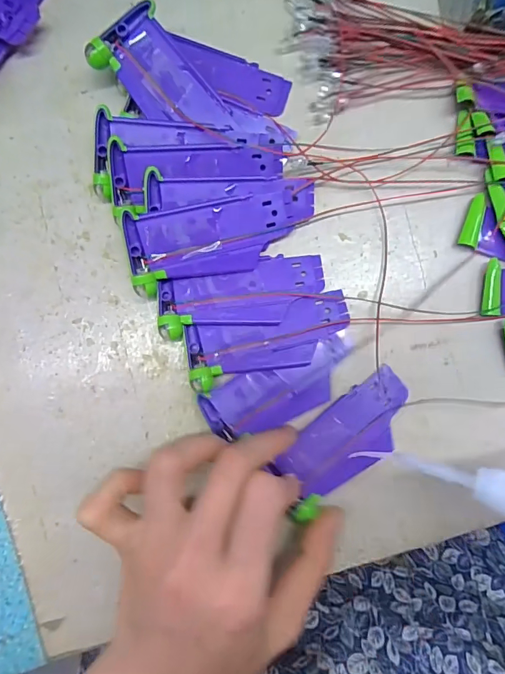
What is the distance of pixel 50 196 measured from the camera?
0.758ft

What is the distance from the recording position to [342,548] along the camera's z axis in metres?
0.23

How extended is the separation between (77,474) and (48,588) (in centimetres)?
5.9

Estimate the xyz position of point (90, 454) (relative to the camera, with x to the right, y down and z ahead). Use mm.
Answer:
(-87, 63, 224)

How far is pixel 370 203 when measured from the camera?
237 mm

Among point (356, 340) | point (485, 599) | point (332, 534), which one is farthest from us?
point (485, 599)

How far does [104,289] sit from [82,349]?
0.114 feet

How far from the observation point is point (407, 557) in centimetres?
33.1

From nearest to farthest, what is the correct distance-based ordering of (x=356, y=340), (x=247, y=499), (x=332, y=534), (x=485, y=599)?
(x=247, y=499) < (x=332, y=534) < (x=356, y=340) < (x=485, y=599)

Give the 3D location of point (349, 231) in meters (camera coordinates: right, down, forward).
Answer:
(0.055, -0.060, 0.237)

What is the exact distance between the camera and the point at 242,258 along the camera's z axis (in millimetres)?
226

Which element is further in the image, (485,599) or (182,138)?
(485,599)

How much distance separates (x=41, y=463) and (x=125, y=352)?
0.243 ft

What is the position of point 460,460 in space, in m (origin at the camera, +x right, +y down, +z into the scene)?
(0.117, 0.069, 0.234)

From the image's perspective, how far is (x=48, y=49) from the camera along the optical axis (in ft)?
0.77

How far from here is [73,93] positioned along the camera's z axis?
0.23 metres

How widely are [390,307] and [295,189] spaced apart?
8.4cm

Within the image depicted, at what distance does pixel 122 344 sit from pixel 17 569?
0.421 feet

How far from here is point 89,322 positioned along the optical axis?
228mm

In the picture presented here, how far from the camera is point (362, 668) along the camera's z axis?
0.26 metres

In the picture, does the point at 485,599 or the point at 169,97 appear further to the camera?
the point at 485,599

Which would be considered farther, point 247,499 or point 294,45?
point 294,45

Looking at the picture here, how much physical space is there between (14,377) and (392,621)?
310 mm
